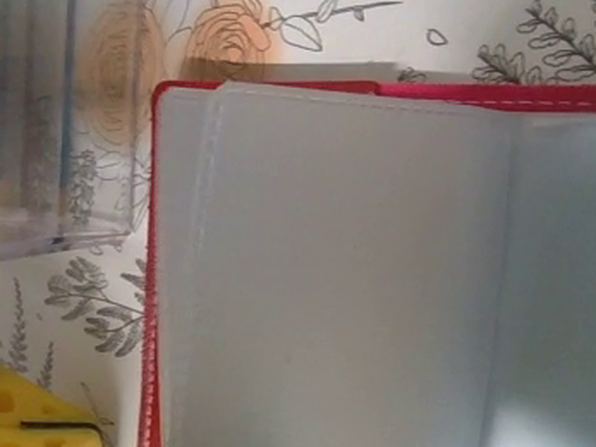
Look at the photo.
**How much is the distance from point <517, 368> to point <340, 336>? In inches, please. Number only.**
1.4

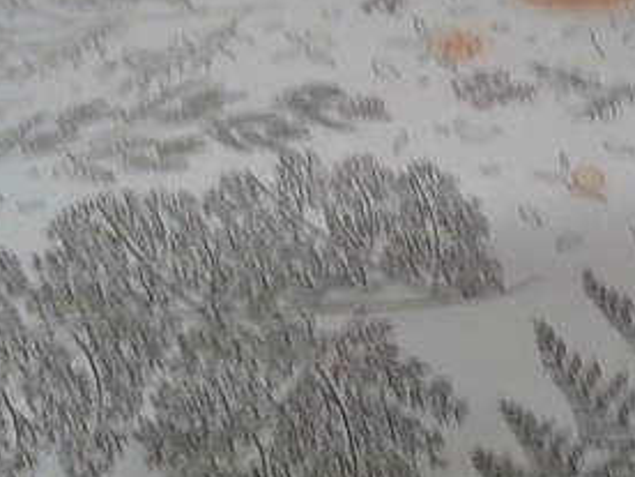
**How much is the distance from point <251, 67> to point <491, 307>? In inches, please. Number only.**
4.3

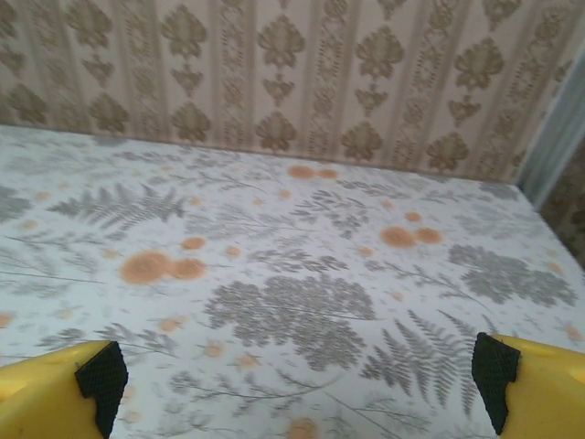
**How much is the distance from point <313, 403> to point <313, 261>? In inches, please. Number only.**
6.0

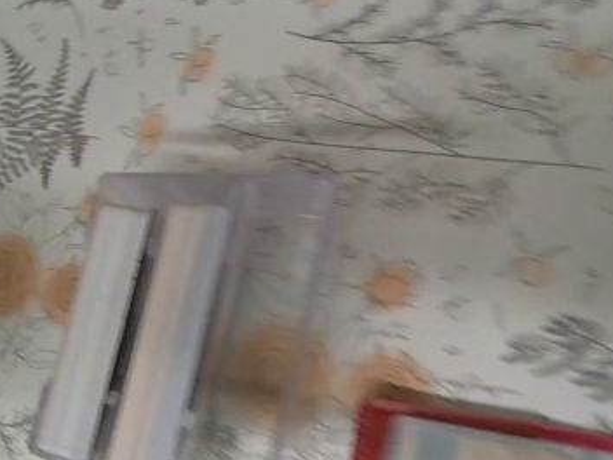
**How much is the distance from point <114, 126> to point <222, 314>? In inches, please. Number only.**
4.3

